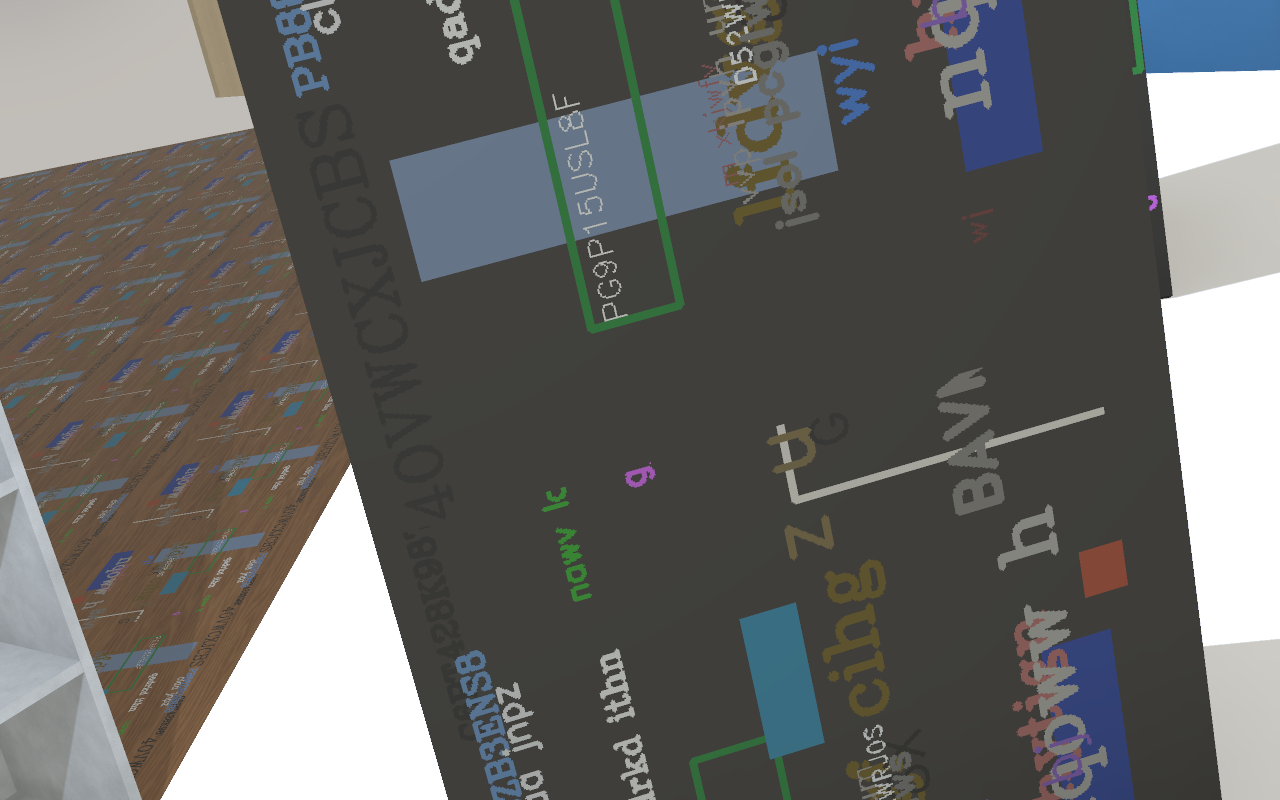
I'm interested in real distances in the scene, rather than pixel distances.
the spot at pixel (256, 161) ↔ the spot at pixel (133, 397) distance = 1769mm
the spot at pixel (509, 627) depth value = 219mm
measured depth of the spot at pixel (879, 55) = 208mm
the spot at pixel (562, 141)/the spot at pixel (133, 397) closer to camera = the spot at pixel (562, 141)
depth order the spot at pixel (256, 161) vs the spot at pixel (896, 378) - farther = the spot at pixel (256, 161)
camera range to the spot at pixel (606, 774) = 228mm
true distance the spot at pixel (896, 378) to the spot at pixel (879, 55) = 38mm
